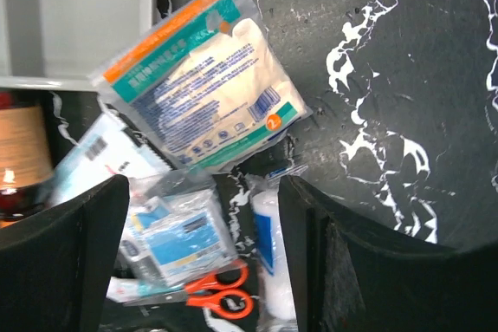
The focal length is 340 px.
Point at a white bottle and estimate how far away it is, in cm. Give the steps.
Pixel: (279, 302)
Edge pixels: (262, 192), (282, 319)
Span in pixels = sqrt((282 - 262)**2 + (319 - 192)**2) = 129 px
Real span ~ 8.5 cm
Depth = focal length * real span / span in pixels = 340 * 8.5 / 129 = 22.4 cm
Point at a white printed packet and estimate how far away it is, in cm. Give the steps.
Pixel: (204, 87)
Edge pixels: (159, 22), (249, 156)
Span in pixels = sqrt((249 - 159)**2 + (156 - 22)**2) = 161 px
Real span ~ 9.6 cm
Depth = focal length * real span / span in pixels = 340 * 9.6 / 161 = 20.3 cm
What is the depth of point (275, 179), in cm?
21.6
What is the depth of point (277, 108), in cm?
20.5
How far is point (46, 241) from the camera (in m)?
0.075
